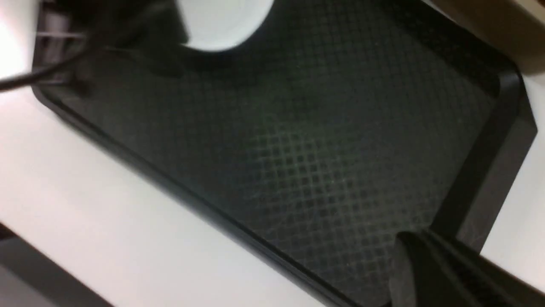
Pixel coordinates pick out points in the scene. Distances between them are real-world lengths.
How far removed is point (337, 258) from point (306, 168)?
86 millimetres

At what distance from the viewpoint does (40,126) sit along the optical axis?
0.341 meters

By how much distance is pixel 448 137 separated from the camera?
38.8 cm

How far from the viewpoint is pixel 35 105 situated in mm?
345

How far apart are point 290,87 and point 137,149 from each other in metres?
0.154

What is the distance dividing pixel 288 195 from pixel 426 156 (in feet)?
0.469

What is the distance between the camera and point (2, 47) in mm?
353

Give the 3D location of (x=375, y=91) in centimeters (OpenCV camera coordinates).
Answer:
(9.6, -7.0, 38.9)

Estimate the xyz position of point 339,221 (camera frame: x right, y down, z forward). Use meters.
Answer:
(0.054, 0.055, 0.354)

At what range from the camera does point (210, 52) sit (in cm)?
37.6

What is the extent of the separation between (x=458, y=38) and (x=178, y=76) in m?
0.292

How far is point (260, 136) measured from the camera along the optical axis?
363mm

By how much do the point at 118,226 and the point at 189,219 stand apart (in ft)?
0.194

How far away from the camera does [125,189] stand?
1.108ft

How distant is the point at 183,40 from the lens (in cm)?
28.6

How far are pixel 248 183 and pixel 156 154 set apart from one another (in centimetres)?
8.5

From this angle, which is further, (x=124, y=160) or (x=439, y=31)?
(x=439, y=31)

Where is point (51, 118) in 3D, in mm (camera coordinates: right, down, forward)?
(-203, -37, 344)

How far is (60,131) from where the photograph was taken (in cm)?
34.2
